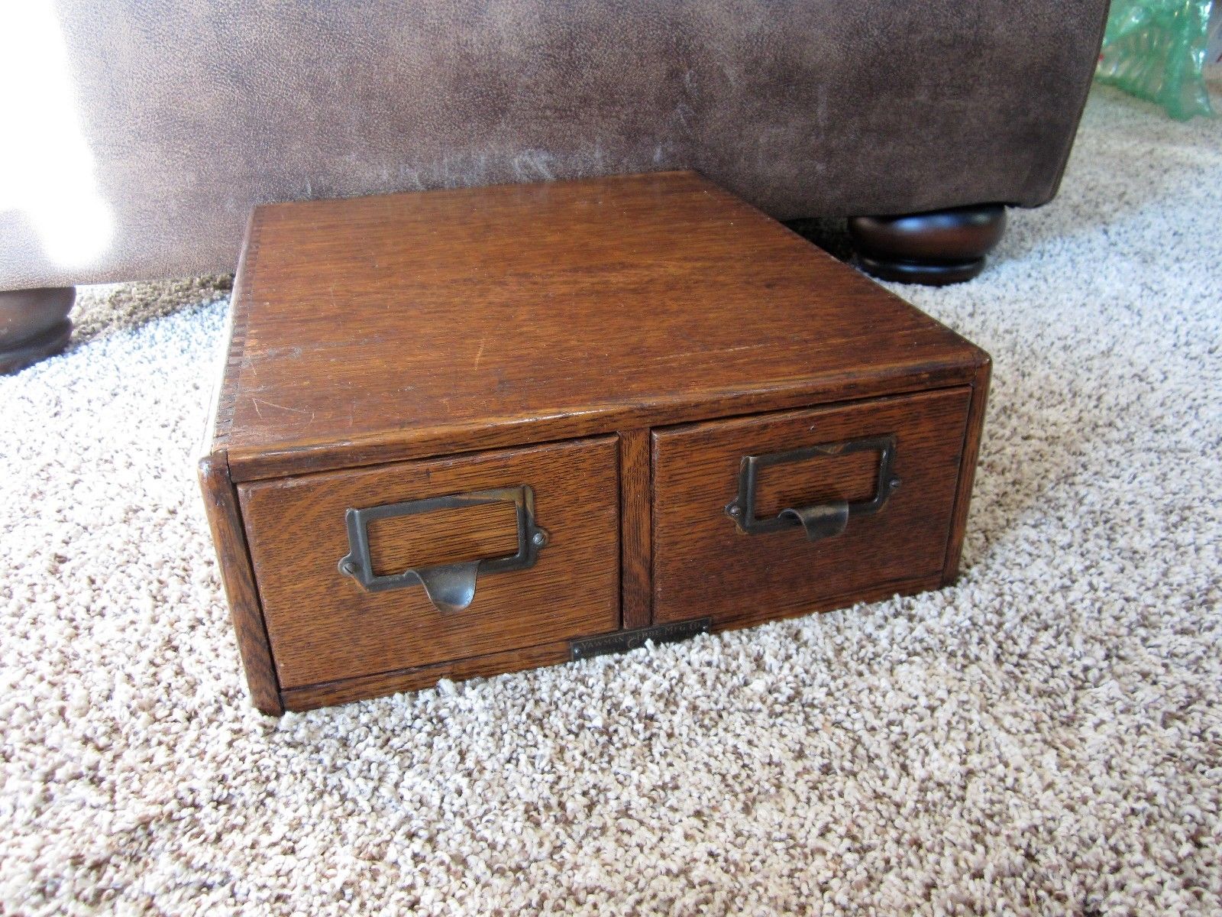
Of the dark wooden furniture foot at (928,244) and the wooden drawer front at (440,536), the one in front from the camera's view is the wooden drawer front.
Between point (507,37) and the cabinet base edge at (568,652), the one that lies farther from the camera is point (507,37).
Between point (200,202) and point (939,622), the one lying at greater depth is point (200,202).
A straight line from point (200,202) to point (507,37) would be 23 centimeters long.
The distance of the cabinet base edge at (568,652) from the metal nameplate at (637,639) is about 3 centimeters.
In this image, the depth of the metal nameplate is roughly 72 centimeters.
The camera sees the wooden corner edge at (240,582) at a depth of 65 centimeters.
